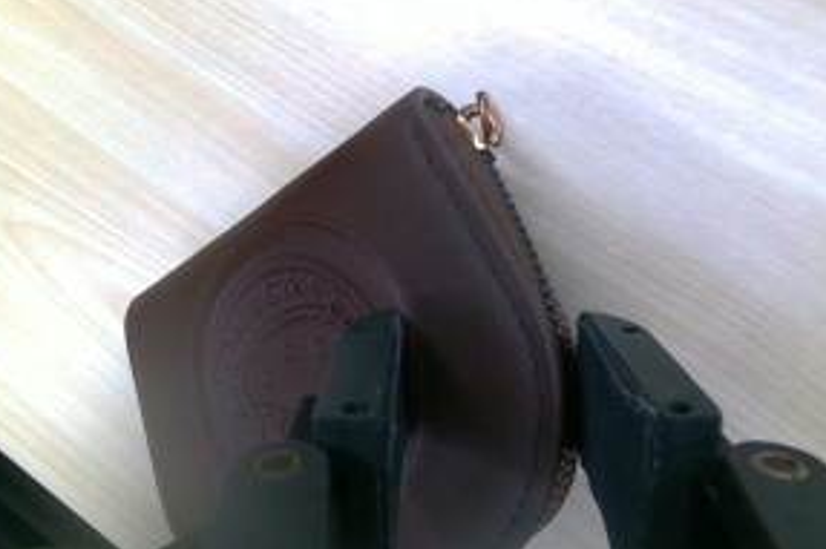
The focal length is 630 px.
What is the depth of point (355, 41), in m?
0.15
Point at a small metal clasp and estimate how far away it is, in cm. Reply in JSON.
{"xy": [487, 139], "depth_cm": 14.8}
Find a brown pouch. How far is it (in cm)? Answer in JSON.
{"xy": [389, 231], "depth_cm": 11.2}
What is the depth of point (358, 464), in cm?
7.4
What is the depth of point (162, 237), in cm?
17.7
